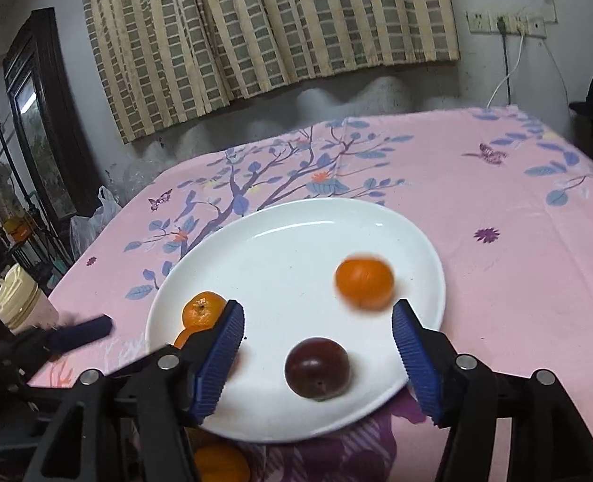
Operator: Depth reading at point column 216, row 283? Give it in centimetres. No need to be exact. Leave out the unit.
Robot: 30
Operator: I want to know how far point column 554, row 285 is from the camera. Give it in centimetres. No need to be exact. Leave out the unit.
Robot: 16
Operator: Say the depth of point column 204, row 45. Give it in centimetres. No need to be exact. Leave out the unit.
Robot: 75
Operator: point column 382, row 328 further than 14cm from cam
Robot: yes
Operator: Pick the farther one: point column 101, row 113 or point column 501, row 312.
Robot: point column 101, row 113
